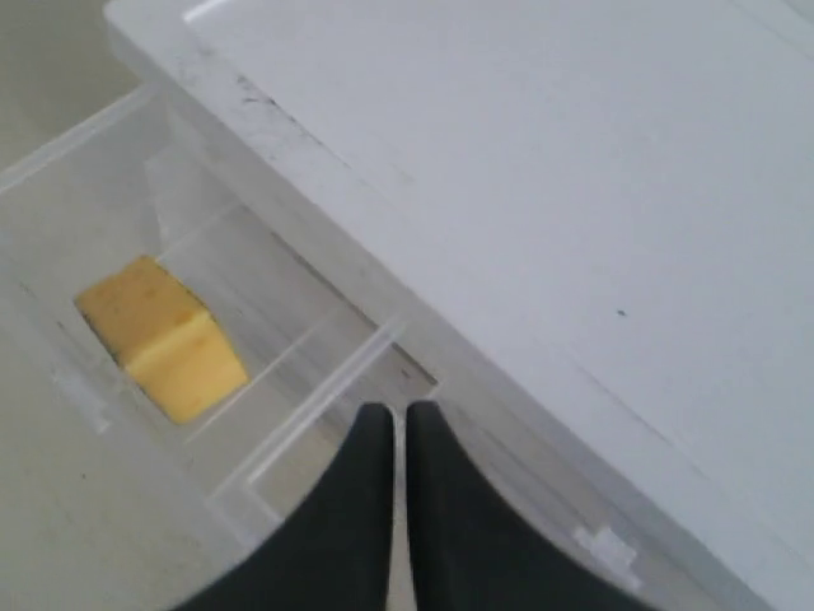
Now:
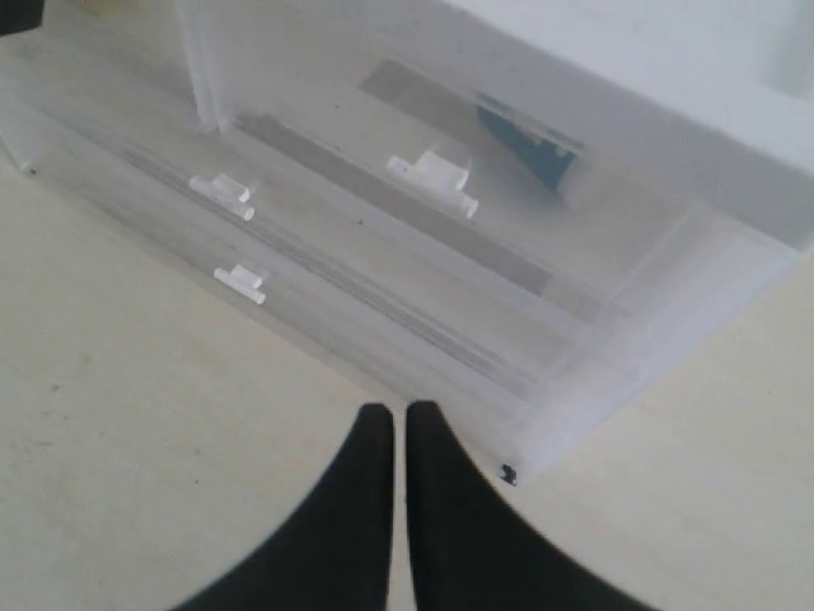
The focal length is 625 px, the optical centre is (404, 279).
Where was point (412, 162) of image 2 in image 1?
[594, 532]
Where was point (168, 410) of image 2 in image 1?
hidden
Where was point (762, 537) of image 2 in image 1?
out of view
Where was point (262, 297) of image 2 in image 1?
hidden
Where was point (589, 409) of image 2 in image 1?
out of view
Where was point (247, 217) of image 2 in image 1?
hidden
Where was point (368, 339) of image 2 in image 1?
hidden
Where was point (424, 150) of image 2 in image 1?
[604, 522]
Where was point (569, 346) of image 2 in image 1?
out of view
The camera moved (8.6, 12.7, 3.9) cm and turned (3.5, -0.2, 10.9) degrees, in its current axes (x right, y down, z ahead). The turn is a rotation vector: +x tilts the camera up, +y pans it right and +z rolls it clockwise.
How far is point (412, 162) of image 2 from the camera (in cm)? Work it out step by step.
Match in image 1: (594, 532)
Lens distortion: small
Corrected for the turn = (594, 532) rotated by (-3.5, 0.2, -10.9) degrees = (651, 535)
Parallax in y = 535 - 162 = 373 px
Pixels from centre = 535 - 279 = 256 px
Depth = (focal length · move down - pixels from centre · move ahead) / parallax = (625 · 12.7 - 256 · 3.9) / 373 = (7937.5 - 998.4) / 373 = 6939.1 / 373 = 18.6 cm
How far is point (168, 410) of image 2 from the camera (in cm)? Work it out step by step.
Match in image 1: hidden, so can't triangulate
Estimated depth ≈ 32.0 cm
